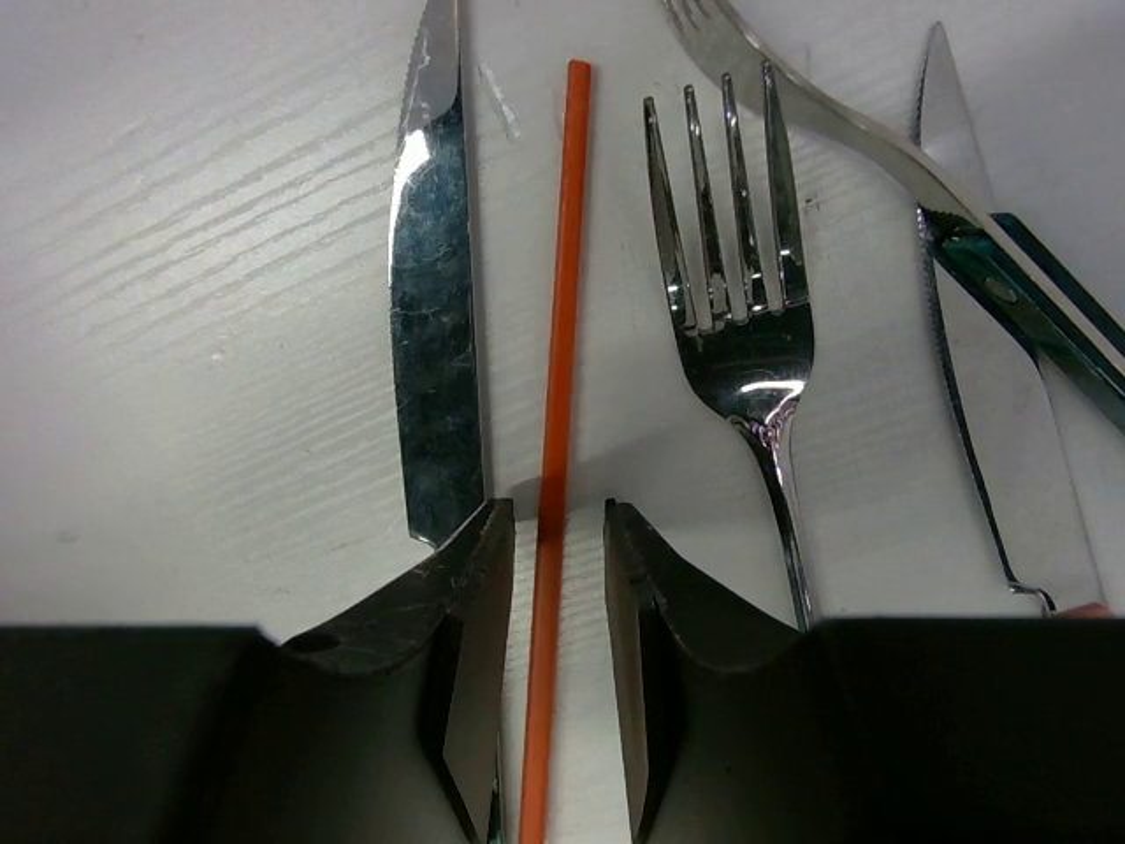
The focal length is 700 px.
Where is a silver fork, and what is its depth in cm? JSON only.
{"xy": [747, 364], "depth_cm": 13.5}
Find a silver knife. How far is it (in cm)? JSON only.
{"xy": [431, 255], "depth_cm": 13.6}
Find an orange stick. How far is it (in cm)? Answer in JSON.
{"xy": [572, 192], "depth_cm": 13.0}
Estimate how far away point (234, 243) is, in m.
0.139
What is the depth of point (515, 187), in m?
0.131
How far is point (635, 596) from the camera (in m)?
0.090
